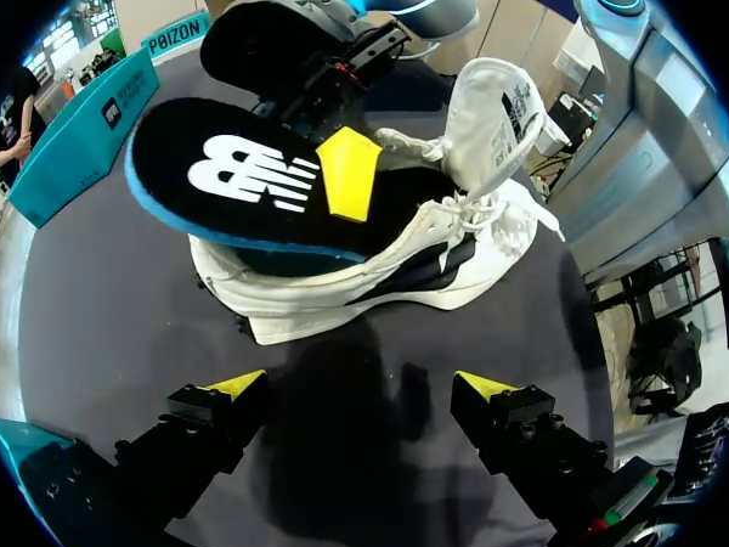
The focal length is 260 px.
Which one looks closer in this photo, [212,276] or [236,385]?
[236,385]

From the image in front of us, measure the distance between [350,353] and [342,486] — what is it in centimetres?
11.2

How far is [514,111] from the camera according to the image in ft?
0.288

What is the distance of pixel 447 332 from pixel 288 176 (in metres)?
0.174

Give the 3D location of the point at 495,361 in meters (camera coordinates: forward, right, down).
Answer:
(0.198, 0.116, 0.078)

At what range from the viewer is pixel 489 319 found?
0.212 m

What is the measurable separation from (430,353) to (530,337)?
110mm

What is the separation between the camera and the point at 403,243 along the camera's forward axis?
116 mm

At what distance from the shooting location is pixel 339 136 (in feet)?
0.326

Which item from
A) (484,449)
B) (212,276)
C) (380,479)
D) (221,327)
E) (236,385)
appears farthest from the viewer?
(221,327)

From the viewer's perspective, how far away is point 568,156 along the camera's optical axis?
1587mm

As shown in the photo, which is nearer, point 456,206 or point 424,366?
point 456,206

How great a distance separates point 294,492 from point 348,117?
0.249m

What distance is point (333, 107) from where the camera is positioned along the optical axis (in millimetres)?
107

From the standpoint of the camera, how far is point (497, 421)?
0.064m

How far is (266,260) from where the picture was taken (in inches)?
4.53

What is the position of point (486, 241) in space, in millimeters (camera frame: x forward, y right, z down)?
(172, 89, -24)

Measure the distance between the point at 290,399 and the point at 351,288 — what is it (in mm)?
109

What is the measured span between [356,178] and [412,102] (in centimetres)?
33.3

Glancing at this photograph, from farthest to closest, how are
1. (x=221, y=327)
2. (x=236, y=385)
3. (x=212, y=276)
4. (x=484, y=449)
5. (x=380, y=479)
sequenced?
(x=221, y=327) → (x=380, y=479) → (x=212, y=276) → (x=236, y=385) → (x=484, y=449)

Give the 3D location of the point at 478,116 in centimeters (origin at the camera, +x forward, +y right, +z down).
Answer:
(11.4, 6.3, -8.8)

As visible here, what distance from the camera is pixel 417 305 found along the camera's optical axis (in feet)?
0.689

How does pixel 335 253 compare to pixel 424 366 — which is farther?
pixel 424 366
